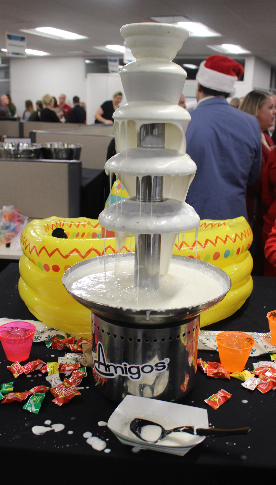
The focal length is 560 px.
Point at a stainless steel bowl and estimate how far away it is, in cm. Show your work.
Location: (148, 312)
Endpoints: (66, 289), (225, 295)
Apparent span = √((225 - 66)² + (295 - 289)²) = 159 px
Real span ≈ 34.2 cm
Depth = focal length × real span / apparent span = 560 × 34.2 / 159 = 120.5 cm
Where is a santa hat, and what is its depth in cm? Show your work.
Location: (219, 73)
Endpoints: (197, 72), (241, 74)
Apparent span = √((241 - 197)² + (74 - 72)²) = 44 px
Real span ≈ 20.2 cm
Depth = focal length × real span / apparent span = 560 × 20.2 / 44 = 257.1 cm
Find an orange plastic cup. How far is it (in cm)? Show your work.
Location: (234, 349)
Endpoints: (232, 371), (236, 332)
Apparent span = √((236 - 232)² + (371 - 332)²) = 39 px
Real span ≈ 10.1 cm
Depth = focal length × real span / apparent span = 560 × 10.1 / 39 = 145.0 cm
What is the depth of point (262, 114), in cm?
316.3
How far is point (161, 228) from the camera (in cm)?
119.1
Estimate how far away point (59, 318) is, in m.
1.62
